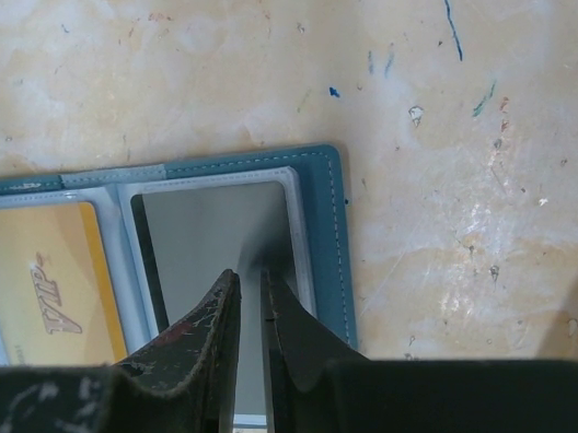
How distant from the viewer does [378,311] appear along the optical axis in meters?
0.165

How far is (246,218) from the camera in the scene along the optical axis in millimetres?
158

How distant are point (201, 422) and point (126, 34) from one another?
13.3 centimetres

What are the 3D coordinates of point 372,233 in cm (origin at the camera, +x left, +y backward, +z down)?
(-2.7, -15.8, 0.6)

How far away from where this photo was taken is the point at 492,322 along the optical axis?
159mm

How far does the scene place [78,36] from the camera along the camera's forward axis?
157 mm

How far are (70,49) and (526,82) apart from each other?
147 millimetres

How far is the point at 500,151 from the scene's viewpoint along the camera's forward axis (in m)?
0.145

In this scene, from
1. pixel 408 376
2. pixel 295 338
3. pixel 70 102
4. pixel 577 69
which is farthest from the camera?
pixel 70 102

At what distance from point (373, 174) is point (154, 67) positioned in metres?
0.081

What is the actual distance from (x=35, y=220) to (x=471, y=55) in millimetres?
158

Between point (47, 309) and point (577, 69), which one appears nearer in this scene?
point (577, 69)

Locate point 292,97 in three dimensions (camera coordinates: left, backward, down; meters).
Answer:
(-0.001, -0.151, -0.038)

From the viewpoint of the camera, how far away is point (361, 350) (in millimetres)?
169

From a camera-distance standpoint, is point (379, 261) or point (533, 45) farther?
point (379, 261)

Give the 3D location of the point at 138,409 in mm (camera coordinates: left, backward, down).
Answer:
(13, -42, 17)

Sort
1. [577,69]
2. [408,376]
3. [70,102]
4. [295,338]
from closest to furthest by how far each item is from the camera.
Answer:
[408,376], [295,338], [577,69], [70,102]

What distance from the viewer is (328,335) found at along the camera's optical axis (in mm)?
94

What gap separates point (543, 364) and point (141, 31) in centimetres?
15.4

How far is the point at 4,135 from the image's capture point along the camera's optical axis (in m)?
0.172

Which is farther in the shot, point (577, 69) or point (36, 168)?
point (36, 168)

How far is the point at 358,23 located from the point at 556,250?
0.092 meters

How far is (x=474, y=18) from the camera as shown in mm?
137
